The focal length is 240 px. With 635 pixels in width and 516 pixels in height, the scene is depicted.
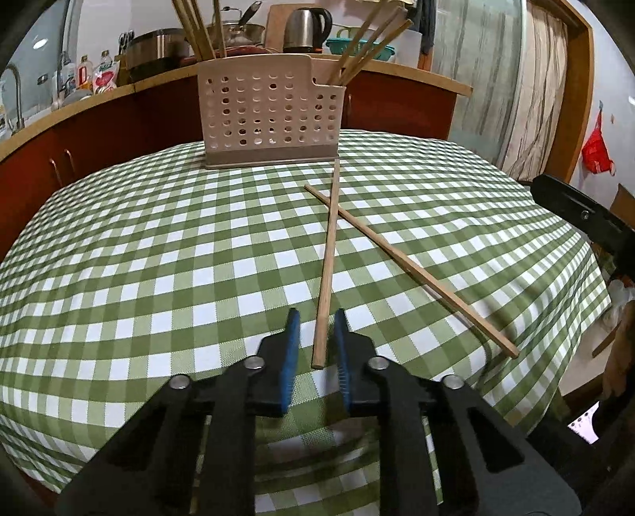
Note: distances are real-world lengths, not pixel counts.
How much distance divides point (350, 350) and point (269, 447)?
0.186 ft

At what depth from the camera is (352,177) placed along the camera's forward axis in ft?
0.918

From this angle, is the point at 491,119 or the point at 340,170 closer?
the point at 340,170

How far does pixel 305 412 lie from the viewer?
93mm

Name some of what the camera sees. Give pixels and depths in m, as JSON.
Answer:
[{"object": "beige perforated utensil holder", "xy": [270, 115], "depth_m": 0.254}]

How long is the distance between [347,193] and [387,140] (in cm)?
27.8

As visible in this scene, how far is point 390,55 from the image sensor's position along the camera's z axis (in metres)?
0.725

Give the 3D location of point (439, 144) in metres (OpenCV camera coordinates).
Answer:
(0.293, -0.270, 0.495)

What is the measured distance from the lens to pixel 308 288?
14.9 cm

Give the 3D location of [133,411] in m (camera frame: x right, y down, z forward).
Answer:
(-0.090, 0.076, 0.076)

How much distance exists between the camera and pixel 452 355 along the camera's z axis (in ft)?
0.373

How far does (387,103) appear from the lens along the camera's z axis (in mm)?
598

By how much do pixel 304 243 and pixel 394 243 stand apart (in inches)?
2.75

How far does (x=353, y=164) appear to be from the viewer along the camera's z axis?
314mm

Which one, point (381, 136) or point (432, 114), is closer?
point (381, 136)

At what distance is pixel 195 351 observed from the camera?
0.362ft

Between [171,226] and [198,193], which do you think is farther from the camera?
[198,193]

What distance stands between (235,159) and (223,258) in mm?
179
